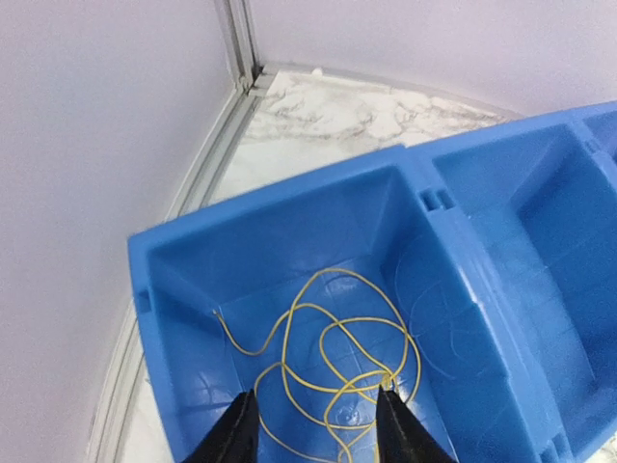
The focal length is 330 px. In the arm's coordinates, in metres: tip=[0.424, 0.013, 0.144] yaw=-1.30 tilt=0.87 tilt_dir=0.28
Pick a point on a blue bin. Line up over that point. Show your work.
Blue bin: at (525, 203)
Where the gripper would land: (321, 393)
Error right in the picture ≈ 0.189 m
Error up in the picture ≈ 0.144 m
Picture right, in the arm's axes = (cos(yaw), sin(yaw)) = (cos(-1.30), sin(-1.30)) = (0.267, -0.964)
Picture up, in the arm's axes = (-sin(yaw), cos(yaw)) = (0.964, 0.267)
Move = error right × picture right + error up × picture up = 0.189 × (0.267, -0.964) + 0.144 × (0.964, 0.267) = (0.189, -0.144) m
New position = tip + move = (0.424, 0.013) + (0.189, -0.144) = (0.613, -0.131) m
Distance to move = √(0.189² + (-0.144)²) = 0.238 m
Lined up already (within 0.02 m)? 0.238 ≥ 0.02, so no
